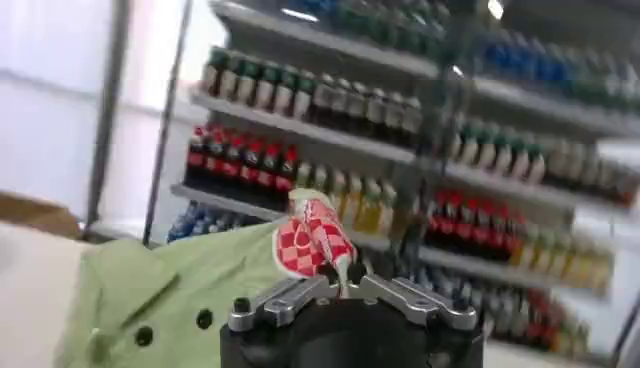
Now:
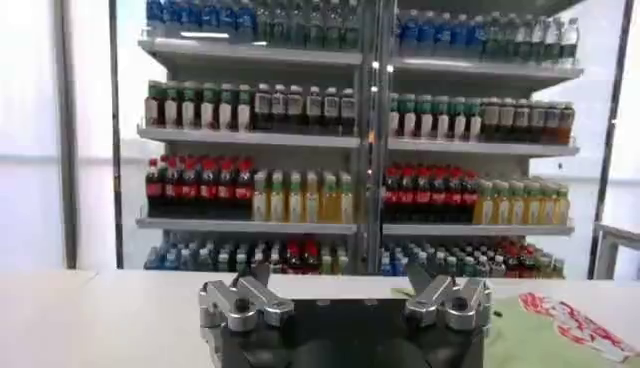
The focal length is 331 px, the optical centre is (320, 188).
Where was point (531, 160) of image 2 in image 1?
[580, 217]
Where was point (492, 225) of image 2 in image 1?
[528, 274]
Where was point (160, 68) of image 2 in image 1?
[225, 33]
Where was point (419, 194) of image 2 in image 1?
[461, 225]
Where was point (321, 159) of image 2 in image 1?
[365, 165]
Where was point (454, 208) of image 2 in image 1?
[493, 247]
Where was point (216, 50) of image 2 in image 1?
[291, 29]
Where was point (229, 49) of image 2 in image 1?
[304, 31]
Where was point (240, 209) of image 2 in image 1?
[276, 199]
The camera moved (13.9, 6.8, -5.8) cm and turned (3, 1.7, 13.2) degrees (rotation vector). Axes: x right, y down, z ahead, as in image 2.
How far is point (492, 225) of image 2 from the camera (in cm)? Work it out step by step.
In image 1: (528, 274)
Lens distortion: small
With the camera's turn undone = (528, 274) rotated by (-3, -1.7, -13.2) degrees = (533, 242)
Parallax in x = 533 - 492 = 41 px
Pixels from centre = 533 - 320 = 213 px
Depth = (focal length * move right - pixels from centre * move ahead) / parallax = (331 * 13.9 - 213 * (-5.8)) / 41 = (4600.9 - (-1235.4)) / 41 = 5836.3 / 41 = 142.3 cm
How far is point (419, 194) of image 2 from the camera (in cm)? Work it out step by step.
In image 1: (461, 225)
Lens distortion: small
With the camera's turn undone = (461, 225) rotated by (-3, -1.7, -13.2) degrees = (457, 210)
Parallax in x = 457 - 419 = 38 px
Pixels from centre = 457 - 320 = 137 px
Depth = (focal length * move right - pixels from centre * move ahead) / parallax = (331 * 13.9 - 137 * (-5.8)) / 38 = (4600.9 - (-794.6)) / 38 = 5395.5 / 38 = 142.0 cm
